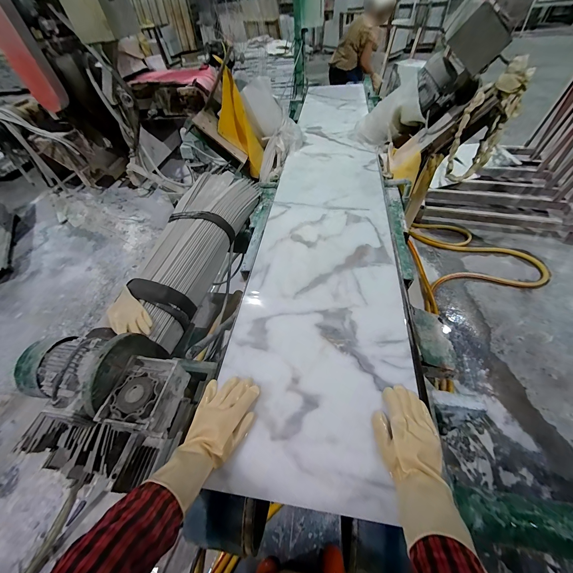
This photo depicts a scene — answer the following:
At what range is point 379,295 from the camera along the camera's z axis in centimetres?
72.2

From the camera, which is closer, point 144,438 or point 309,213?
point 144,438

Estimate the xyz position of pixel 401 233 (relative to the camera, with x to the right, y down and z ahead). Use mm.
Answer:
(406, -187, 900)

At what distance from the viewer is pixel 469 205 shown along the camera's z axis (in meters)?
2.079

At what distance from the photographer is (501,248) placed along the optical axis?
1799 mm

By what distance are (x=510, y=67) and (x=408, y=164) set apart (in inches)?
16.97

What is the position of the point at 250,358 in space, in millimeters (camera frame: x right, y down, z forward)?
(-89, 180, 636)

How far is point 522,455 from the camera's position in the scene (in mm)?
1093

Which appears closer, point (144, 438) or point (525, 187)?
point (144, 438)

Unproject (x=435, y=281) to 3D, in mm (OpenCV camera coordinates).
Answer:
(982, -30, 1677)

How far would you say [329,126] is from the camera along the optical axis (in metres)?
1.571

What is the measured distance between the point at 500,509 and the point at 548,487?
2.895 ft

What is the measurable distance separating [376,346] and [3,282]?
270.1 centimetres

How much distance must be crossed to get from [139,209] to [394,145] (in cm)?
223.4

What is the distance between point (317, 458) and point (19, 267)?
2.685 meters

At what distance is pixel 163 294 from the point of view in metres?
0.877

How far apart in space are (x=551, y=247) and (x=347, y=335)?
2.047 m

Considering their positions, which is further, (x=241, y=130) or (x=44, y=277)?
(x=44, y=277)

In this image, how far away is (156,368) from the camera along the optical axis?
1.948ft

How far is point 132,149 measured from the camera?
227.5cm

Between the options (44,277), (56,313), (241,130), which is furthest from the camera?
(44,277)

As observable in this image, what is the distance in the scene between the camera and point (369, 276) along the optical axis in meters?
0.769

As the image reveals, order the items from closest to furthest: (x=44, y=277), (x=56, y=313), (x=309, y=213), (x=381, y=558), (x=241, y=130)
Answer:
(x=381, y=558), (x=309, y=213), (x=241, y=130), (x=56, y=313), (x=44, y=277)
